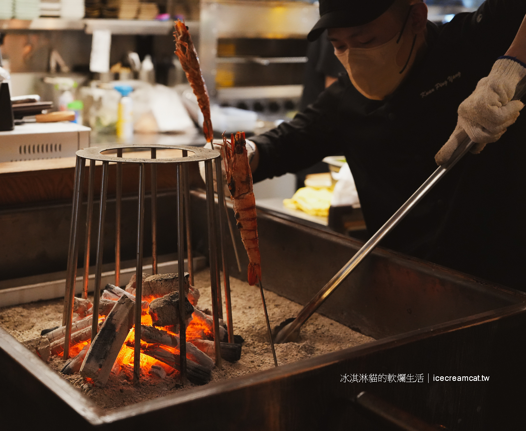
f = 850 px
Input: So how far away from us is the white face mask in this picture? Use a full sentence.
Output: The white face mask lies at roughly 1502 millimetres from the camera.
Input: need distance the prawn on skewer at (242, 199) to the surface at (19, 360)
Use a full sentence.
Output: The estimated distance from the surface at (19, 360) to the prawn on skewer at (242, 199) is 338 millimetres.
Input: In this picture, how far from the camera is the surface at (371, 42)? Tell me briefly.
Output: The surface at (371, 42) is at a depth of 1471 millimetres.
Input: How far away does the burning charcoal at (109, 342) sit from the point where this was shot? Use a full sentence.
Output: The burning charcoal at (109, 342) is at a depth of 1117 millimetres.
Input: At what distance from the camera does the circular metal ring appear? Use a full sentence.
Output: The z-distance from the camera to the circular metal ring is 1096 millimetres.
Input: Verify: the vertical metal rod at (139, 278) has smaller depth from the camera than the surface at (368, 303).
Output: Yes.
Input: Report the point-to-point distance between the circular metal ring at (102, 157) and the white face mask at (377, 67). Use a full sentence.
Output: The circular metal ring at (102, 157) and the white face mask at (377, 67) are 607 millimetres apart.
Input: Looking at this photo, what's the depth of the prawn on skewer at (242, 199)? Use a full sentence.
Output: The prawn on skewer at (242, 199) sits 1100 millimetres from the camera.
